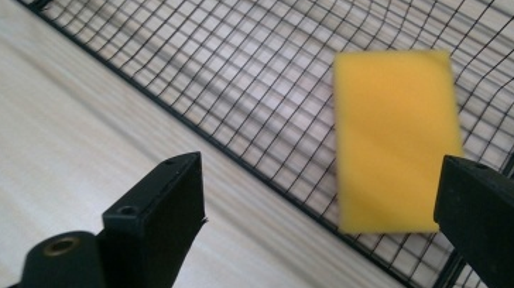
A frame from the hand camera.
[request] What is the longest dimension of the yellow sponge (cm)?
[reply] 10.7 cm
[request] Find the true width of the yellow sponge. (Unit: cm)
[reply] 7.0 cm
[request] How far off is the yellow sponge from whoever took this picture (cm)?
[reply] 17.4 cm
